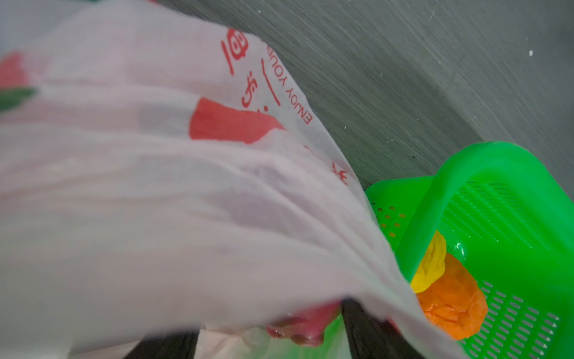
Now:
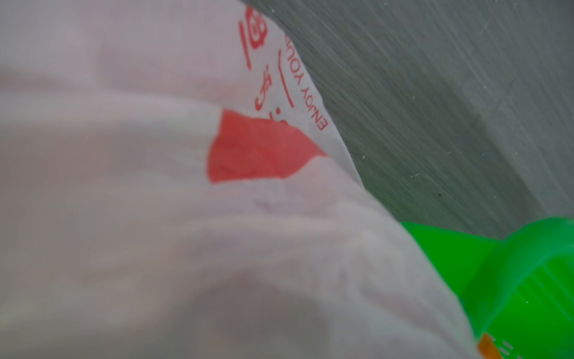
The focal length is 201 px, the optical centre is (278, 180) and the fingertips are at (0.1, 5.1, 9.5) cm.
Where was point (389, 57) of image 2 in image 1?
[357, 42]
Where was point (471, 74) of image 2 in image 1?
[426, 52]
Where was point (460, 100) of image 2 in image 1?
[421, 75]
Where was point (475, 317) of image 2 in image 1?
[424, 221]
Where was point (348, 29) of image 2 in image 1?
[321, 22]
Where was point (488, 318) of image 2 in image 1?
[436, 220]
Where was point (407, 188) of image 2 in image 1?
[385, 152]
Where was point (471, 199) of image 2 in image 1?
[441, 159]
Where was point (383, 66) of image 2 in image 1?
[353, 50]
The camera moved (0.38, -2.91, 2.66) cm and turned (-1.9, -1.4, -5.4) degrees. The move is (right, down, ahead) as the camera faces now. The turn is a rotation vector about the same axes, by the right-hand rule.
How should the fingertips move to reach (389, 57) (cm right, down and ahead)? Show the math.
Same point in image 1: (357, 42)
Lens distortion: small, but non-square pixels can throw off triangulation
Depth ≈ 14.7 cm
Right of the camera ≈ 8.2 cm
Down from the camera ≈ -8.4 cm
Offset = (right, down, depth) − fingertips = (8.2, -8.4, 14.7) − (0.1, 5.1, 9.5) = (8.1, -13.5, 5.2) cm
Between the fingers? no
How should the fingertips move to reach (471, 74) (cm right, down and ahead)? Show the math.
Same point in image 1: (426, 52)
Lens distortion: small
With the camera's turn undone = (426, 52) rotated by (1.9, 1.4, 5.4) degrees = (449, 55)
Parallax in x = 449 − 471 = -22 px
Pixels from centre = 449 − 278 = 171 px
Depth = (focal length × move right − pixels from centre × move ahead) / parallax = (201 × 0.38 − 171 × 2.66) / (-22) = (76.38 − 454.86) / (-22) = -378.48 / (-22) = 17.2 cm
Right of the camera ≈ 16.5 cm
Down from the camera ≈ -8.5 cm
Offset = (right, down, depth) − fingertips = (16.5, -8.5, 17.2) − (0.1, 5.1, 9.5) = (16.4, -13.6, 7.7) cm
Between the fingers? no
